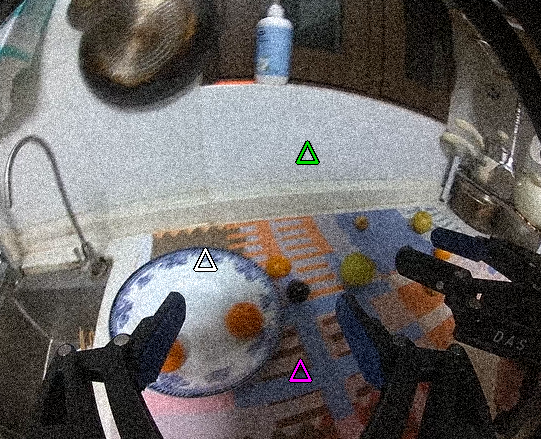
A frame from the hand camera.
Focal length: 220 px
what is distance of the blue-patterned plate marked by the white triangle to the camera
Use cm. 31.2 centimeters
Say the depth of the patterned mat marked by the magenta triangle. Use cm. 19.0 centimeters
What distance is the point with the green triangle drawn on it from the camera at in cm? 40.7 centimeters
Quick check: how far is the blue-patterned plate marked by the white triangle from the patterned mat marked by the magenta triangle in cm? 20.1 centimeters
